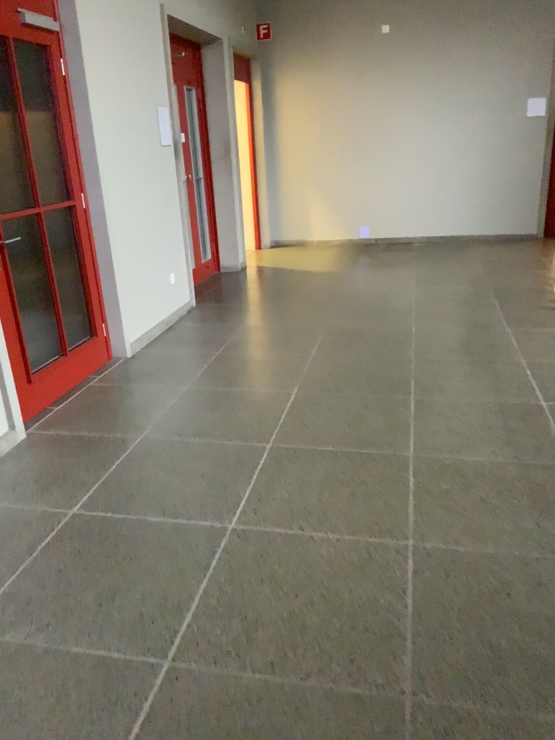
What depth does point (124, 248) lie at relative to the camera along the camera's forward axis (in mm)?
4320

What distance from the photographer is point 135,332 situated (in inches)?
180

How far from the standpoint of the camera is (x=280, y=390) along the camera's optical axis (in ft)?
12.0

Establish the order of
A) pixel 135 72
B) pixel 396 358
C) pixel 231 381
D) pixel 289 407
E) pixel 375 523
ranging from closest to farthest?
pixel 375 523 → pixel 289 407 → pixel 231 381 → pixel 396 358 → pixel 135 72

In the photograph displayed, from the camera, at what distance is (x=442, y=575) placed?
2.09 meters

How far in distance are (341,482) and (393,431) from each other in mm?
570

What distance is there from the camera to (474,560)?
215 cm

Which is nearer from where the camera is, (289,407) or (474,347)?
(289,407)

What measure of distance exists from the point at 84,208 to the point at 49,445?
163cm

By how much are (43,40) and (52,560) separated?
2.88 m

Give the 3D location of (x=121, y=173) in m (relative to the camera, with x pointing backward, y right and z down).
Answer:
(-4.27, -1.08, -1.31)

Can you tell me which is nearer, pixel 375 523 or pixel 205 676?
pixel 205 676

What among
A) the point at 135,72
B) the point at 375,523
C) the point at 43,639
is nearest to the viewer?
the point at 43,639

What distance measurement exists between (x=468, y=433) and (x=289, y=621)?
1.53 metres

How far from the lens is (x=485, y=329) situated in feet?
15.1

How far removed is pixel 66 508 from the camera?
2.57 m

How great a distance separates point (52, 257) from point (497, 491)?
2871 mm

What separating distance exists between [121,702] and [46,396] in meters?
2.23

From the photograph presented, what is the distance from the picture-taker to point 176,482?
2.73 meters

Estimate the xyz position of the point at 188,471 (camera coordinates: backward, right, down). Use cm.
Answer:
(-282, -41, 50)

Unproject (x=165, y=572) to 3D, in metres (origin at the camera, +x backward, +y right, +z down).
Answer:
(-2.16, -0.39, 0.74)

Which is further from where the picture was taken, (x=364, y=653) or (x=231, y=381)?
(x=231, y=381)

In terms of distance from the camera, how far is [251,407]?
345 centimetres
